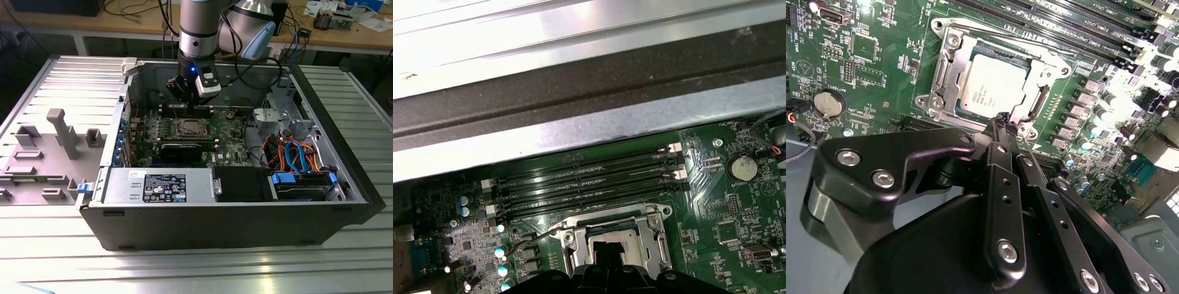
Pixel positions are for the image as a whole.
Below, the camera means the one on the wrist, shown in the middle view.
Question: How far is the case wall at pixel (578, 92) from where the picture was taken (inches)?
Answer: 2.1 in

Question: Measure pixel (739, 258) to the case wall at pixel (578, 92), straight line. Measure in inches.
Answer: 8.4 in

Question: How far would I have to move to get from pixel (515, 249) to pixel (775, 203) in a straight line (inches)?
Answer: 8.5 in

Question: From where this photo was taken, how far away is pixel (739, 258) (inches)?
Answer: 7.6 in

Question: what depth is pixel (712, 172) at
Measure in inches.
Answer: 7.8 in

